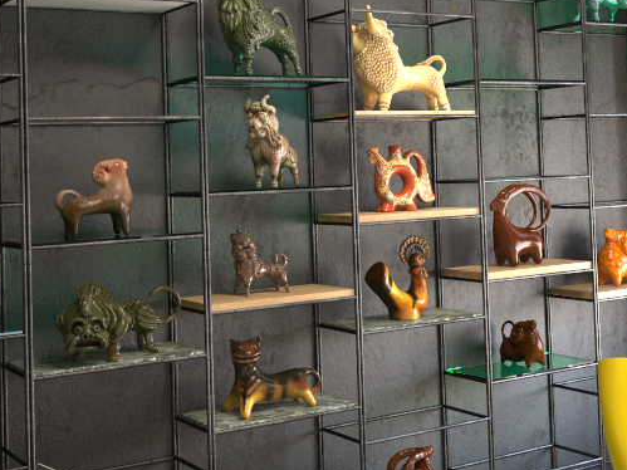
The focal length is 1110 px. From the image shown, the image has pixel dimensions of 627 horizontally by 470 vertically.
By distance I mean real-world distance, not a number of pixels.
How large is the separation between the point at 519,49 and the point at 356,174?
3.43 feet

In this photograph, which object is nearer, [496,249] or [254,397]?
[254,397]

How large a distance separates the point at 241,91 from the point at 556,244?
56.0 inches

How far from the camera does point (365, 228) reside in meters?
3.80

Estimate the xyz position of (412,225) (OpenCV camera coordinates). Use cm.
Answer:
(35, -3, 390)

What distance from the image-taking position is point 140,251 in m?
3.42

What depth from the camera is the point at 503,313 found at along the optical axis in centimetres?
411

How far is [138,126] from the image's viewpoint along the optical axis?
11.2ft

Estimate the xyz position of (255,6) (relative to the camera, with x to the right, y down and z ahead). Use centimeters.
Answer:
(-18, -69, 334)

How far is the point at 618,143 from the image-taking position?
438cm

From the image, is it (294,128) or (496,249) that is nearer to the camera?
(294,128)

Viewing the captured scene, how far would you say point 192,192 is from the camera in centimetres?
334

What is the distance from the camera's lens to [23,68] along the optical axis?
296 centimetres

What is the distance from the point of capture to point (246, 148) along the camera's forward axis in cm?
340

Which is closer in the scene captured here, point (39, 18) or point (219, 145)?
point (39, 18)

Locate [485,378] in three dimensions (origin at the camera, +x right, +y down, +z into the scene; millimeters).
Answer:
(582, 483, 3782)

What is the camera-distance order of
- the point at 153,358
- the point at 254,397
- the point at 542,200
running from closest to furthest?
the point at 153,358 → the point at 254,397 → the point at 542,200

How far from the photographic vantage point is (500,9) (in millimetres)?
4063

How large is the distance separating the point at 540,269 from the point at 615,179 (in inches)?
29.3

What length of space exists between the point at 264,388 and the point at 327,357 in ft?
1.28

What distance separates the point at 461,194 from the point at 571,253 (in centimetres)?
58

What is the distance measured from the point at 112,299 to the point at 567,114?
6.42 ft

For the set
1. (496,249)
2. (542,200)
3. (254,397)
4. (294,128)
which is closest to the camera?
(254,397)
